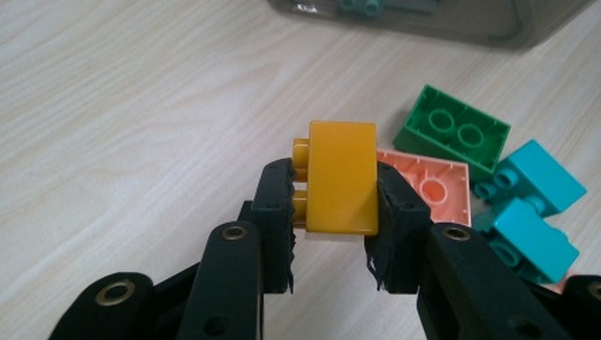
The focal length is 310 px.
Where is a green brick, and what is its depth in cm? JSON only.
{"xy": [450, 131], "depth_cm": 15.7}
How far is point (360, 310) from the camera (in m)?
0.143
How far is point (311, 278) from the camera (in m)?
0.147
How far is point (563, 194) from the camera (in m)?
0.136
